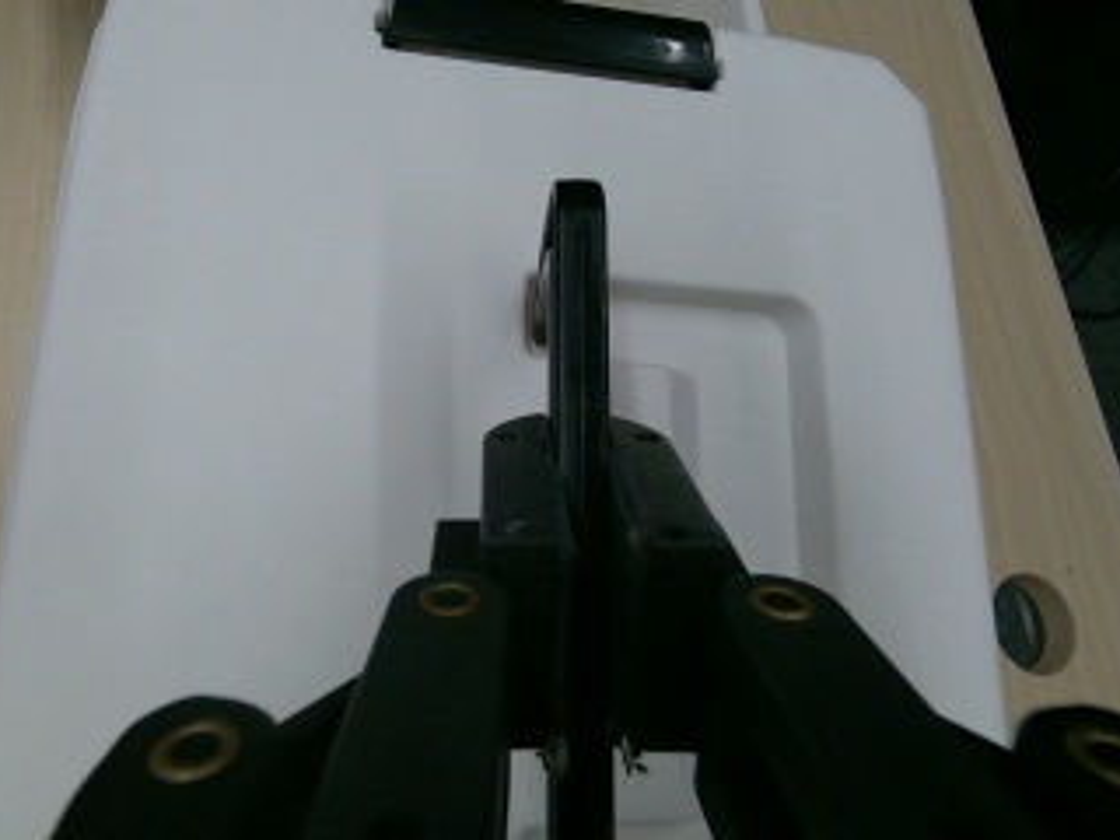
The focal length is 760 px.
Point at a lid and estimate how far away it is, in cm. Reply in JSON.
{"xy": [274, 351], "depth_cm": 12.4}
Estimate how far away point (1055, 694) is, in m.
0.38
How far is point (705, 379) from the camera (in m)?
0.15
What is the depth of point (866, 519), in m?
0.14
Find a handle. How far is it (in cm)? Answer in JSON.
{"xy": [579, 330], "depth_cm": 9.4}
